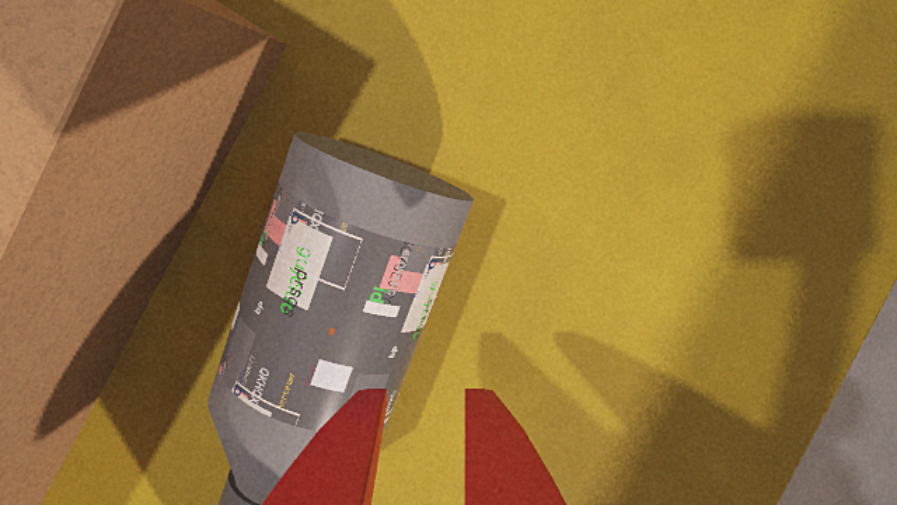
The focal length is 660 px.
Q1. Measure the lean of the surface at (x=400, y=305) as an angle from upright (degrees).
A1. 48

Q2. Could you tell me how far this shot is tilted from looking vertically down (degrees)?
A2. 11

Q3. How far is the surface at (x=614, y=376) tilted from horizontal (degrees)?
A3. 0

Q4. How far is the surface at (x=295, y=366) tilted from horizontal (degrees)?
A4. 5

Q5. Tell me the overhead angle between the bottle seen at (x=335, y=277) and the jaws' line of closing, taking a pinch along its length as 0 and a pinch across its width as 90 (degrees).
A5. 68

